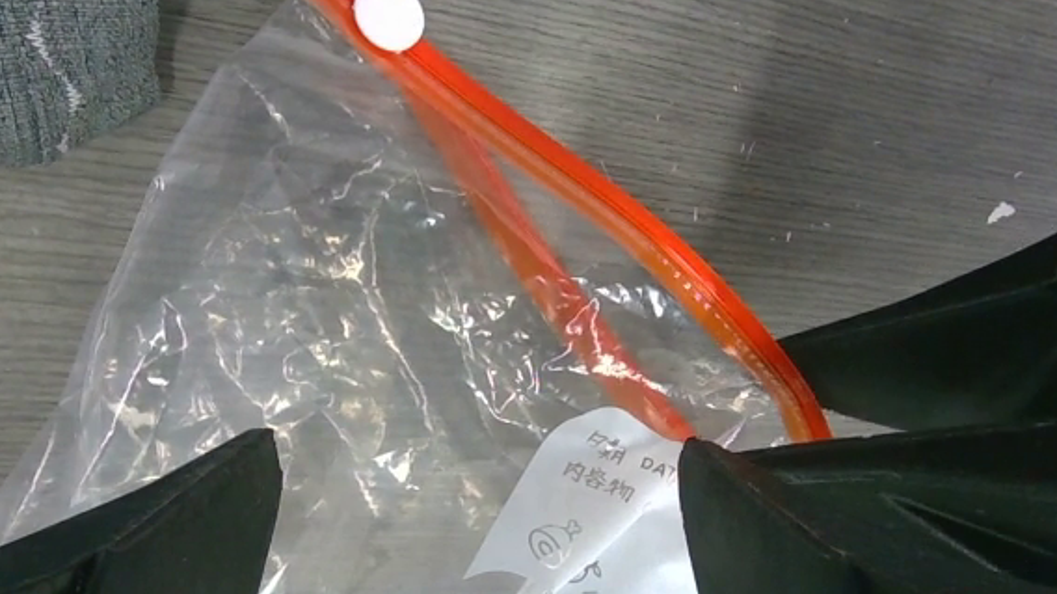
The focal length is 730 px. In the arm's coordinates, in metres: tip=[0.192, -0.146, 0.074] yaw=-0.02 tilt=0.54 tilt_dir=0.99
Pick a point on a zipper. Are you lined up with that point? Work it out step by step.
Zipper: pixel (427, 75)
Spot straight below the gripper: (411, 333)
Offset right in the picture ~ 0.004 m
Offset up in the picture ~ 0.068 m
Picture right, in the arm's axes = (cos(yaw), sin(yaw)) = (cos(-0.02), sin(-0.02)) = (1.000, -0.020)
Picture up, in the arm's axes = (-sin(yaw), cos(yaw)) = (0.020, 1.000)
Move = offset right * picture right + offset up * picture up = 0.004 * (1.000, -0.020) + 0.068 * (0.020, 1.000) = (0.005, 0.068) m
Target = tip + move = (0.192, -0.146) + (0.005, 0.068) = (0.197, -0.078) m
Length of the move = sqrt(0.005**2 + 0.068**2) = 0.068 m
Lined up (within 0.02 m)? 0.068 >= 0.02, so no
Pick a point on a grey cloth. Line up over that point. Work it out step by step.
Grey cloth: pixel (23, 13)
Spot straight below the gripper: (411, 333)
Offset right in the picture ~ -0.074 m
Offset up in the picture ~ 0.080 m
Picture right, in the arm's axes = (cos(yaw), sin(yaw)) = (cos(-0.02), sin(-0.02)) = (1.000, -0.020)
Picture up, in the arm's axes = (-sin(yaw), cos(yaw)) = (0.020, 1.000)
Move = offset right * picture right + offset up * picture up = -0.074 * (1.000, -0.020) + 0.080 * (0.020, 1.000) = (-0.072, 0.081) m
Target = tip + move = (0.192, -0.146) + (-0.072, 0.081) = (0.120, -0.065) m
Length of the move = sqrt((-0.072)**2 + 0.081**2) = 0.108 m
Already lined up (within 0.02 m)? 0.108 >= 0.02, so no
